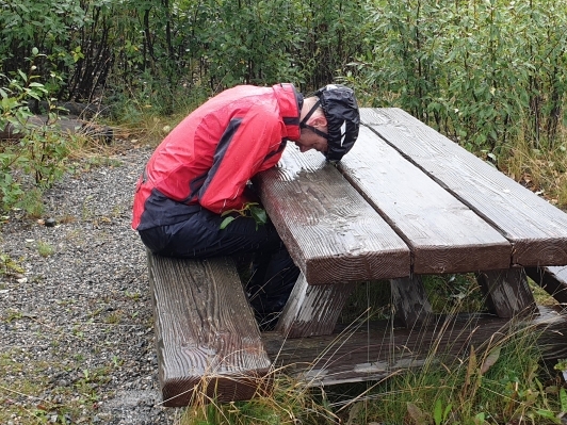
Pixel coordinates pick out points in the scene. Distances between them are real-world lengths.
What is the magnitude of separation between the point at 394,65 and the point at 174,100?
2354 mm

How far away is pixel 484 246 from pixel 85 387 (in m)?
1.63

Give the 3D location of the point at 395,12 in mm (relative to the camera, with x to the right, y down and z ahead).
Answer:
(739, -1318, 5738)

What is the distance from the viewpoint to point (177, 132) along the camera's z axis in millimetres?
3491

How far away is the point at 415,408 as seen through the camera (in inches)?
112

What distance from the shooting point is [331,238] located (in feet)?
8.54

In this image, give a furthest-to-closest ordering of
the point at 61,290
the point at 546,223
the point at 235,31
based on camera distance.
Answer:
1. the point at 235,31
2. the point at 61,290
3. the point at 546,223

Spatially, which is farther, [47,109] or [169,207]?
[47,109]

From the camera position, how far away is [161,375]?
8.36ft

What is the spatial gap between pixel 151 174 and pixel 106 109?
4072 mm

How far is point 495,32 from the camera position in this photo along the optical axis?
17.1ft

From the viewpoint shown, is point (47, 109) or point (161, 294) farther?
point (47, 109)

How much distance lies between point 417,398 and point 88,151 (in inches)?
166

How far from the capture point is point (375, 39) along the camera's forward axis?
6418 millimetres

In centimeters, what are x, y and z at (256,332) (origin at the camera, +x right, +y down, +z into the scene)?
(-8, 38, 276)

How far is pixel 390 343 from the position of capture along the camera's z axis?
9.70 ft

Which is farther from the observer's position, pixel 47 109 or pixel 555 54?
pixel 47 109

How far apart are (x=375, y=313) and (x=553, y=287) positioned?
75 centimetres

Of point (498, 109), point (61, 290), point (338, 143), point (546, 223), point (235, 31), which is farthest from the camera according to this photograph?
point (235, 31)

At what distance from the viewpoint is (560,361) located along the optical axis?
10.4ft

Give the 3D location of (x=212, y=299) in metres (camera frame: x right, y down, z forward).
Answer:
(-0.24, 0.30, 3.04)

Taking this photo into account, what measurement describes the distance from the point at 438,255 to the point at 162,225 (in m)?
1.30

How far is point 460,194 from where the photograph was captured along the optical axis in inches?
120
